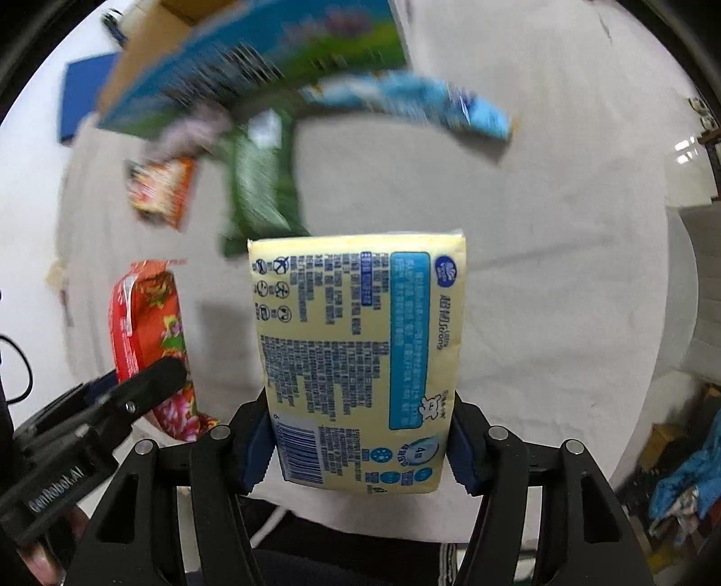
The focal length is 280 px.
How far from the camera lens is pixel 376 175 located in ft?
0.51

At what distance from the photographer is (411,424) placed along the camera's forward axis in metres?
0.08

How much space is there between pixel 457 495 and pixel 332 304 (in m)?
0.19

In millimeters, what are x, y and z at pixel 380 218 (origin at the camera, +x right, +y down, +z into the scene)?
(10, -48, 157)

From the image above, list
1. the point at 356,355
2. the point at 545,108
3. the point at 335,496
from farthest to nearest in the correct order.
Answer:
the point at 335,496 → the point at 545,108 → the point at 356,355

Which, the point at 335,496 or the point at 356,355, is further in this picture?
the point at 335,496

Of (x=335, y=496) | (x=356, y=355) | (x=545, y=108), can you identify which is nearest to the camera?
(x=356, y=355)

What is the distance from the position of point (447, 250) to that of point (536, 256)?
10.3 cm

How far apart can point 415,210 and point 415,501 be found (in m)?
0.21

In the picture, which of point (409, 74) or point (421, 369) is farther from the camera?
point (409, 74)

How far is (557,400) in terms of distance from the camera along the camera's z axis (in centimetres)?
13.6

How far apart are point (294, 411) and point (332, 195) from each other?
12.9cm

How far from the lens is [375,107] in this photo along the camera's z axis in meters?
0.15

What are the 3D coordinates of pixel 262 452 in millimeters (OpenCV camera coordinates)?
(-33, 50, 78)

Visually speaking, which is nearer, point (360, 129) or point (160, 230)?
point (360, 129)

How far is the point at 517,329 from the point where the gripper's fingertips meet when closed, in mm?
91

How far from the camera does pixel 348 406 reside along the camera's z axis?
78 mm

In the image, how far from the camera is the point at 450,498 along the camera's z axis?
0.533 feet

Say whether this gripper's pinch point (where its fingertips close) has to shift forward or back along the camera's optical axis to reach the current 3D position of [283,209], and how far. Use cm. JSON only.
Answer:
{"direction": "forward", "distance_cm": 3.0}

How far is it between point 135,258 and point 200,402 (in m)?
0.17

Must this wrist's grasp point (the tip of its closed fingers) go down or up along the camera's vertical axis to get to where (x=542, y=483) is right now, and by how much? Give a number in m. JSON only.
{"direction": "down", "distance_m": 0.021}

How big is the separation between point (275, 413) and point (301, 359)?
0.02 metres

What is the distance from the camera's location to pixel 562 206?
126mm

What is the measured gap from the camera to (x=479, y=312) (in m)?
0.15

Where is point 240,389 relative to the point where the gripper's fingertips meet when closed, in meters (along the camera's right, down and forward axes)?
(-0.096, 0.033, 0.064)

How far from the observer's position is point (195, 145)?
0.568 ft

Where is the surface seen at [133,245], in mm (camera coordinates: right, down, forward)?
(-250, -60, 221)
